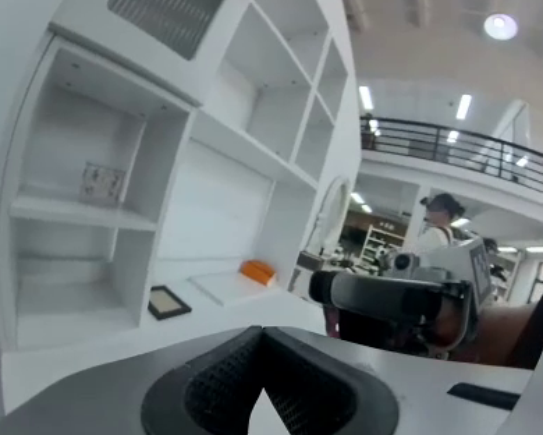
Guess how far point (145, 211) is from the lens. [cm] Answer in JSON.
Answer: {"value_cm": 41.3}
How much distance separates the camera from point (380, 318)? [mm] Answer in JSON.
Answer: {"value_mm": 134}
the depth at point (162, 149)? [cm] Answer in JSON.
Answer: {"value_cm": 41.2}
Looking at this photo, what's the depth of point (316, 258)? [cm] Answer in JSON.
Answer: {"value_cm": 153.9}
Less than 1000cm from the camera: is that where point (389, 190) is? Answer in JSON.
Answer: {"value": true}
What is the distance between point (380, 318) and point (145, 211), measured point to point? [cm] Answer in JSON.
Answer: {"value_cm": 45.8}
